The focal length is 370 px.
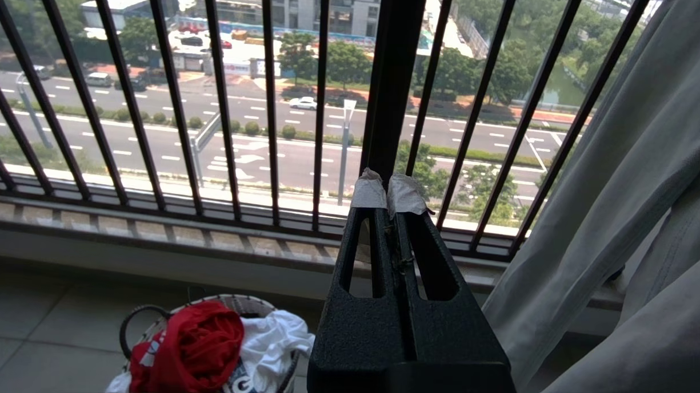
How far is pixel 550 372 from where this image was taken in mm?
1147

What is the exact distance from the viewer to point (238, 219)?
122.2 cm

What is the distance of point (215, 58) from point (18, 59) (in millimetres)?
557

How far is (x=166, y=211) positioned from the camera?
1239 millimetres

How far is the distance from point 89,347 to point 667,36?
4.881ft

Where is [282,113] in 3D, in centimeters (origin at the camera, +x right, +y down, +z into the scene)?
(-18.2, -22.1, 100.5)

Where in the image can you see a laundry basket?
(140, 317)

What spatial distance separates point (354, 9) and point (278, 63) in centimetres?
22.7

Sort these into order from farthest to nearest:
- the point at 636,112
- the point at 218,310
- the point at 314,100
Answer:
the point at 314,100 → the point at 218,310 → the point at 636,112

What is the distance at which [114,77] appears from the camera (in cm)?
101.4

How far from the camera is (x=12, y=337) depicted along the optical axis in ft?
3.834

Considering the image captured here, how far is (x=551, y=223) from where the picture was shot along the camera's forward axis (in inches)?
15.87

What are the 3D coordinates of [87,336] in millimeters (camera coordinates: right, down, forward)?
(-828, 443, 1180)

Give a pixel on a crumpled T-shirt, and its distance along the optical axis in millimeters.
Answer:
[198,344], 716 millimeters

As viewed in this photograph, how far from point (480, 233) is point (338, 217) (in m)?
0.444

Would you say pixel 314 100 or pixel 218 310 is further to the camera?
pixel 314 100

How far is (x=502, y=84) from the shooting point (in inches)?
33.23

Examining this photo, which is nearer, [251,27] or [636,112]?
[636,112]

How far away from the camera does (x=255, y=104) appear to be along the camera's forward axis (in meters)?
0.999
